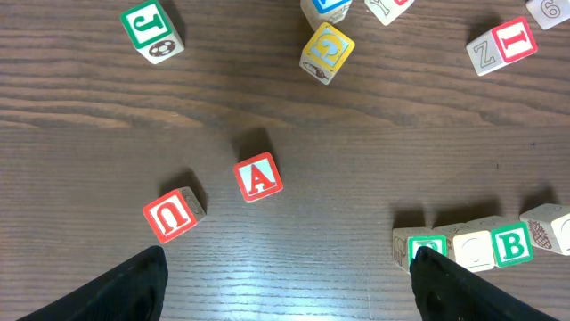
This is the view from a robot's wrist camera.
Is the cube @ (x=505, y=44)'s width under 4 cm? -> yes
